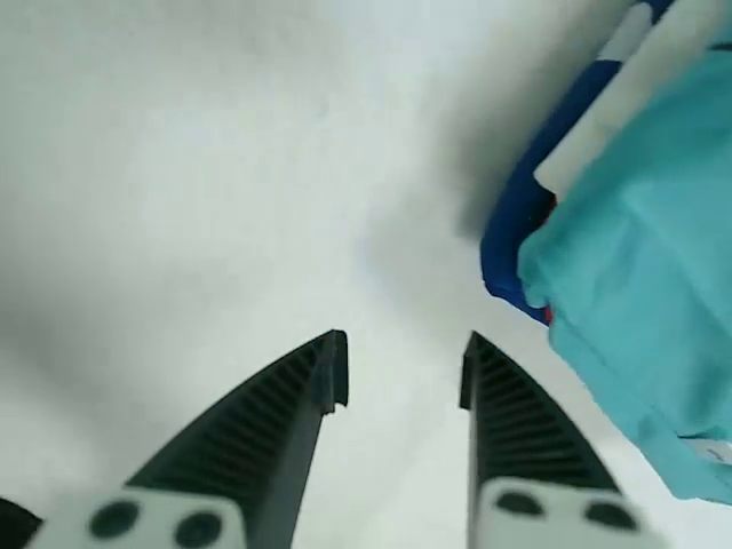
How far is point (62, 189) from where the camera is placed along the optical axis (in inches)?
8.34

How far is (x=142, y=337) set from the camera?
9.22 inches

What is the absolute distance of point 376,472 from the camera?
0.856 ft

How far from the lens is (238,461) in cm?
8.7

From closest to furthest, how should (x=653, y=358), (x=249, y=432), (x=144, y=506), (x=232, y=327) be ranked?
(x=144, y=506) → (x=249, y=432) → (x=653, y=358) → (x=232, y=327)

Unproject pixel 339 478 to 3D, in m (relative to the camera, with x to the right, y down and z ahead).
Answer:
(-0.020, 0.103, 0.262)

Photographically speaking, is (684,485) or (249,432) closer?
(249,432)

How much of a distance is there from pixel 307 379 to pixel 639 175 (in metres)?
0.11

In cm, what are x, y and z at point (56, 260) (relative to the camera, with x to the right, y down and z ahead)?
(-13.8, -0.6, 22.2)

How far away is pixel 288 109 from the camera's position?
20.3 centimetres

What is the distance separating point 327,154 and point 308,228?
1.25 inches

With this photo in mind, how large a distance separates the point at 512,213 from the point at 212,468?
0.492 feet

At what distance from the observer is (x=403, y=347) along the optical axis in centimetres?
23.8

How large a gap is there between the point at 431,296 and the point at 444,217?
0.119ft

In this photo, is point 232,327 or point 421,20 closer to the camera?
point 421,20

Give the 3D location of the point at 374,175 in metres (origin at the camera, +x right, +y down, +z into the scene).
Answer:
(-0.002, -0.041, 0.212)

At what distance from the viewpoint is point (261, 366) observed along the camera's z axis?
240mm

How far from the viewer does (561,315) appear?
0.15m

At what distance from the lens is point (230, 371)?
9.48 inches

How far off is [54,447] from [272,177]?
0.17 m

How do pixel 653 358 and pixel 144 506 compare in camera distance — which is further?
pixel 653 358

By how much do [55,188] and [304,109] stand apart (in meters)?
0.11

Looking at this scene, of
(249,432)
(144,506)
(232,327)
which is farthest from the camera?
(232,327)
